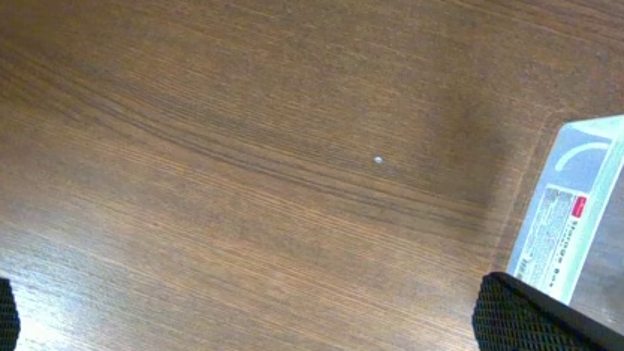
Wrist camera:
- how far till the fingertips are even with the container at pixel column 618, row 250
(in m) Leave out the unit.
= 0.197
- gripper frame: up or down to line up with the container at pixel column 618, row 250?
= down
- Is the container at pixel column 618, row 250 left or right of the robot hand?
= right
